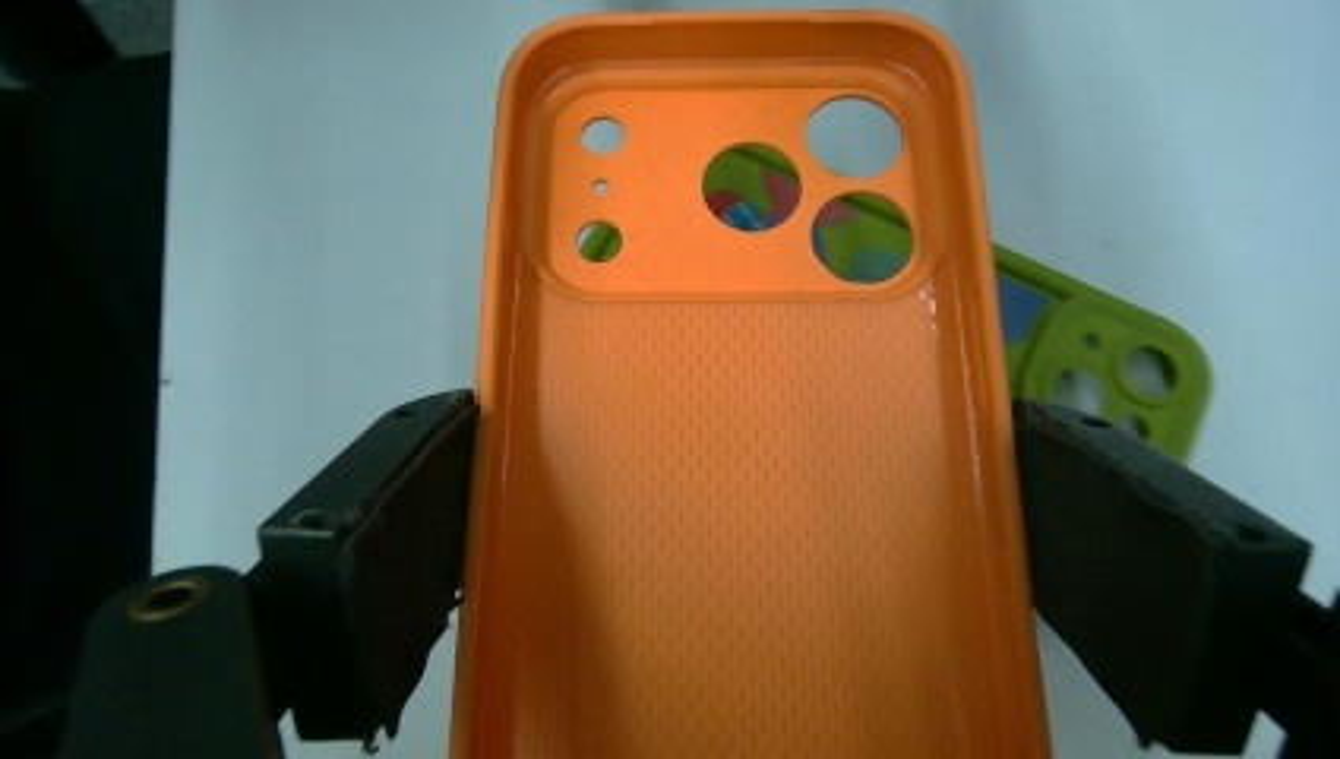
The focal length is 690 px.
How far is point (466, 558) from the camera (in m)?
0.083
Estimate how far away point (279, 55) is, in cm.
21.0
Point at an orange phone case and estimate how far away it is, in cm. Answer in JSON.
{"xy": [747, 577], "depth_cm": 8.6}
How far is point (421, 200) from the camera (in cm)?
19.5
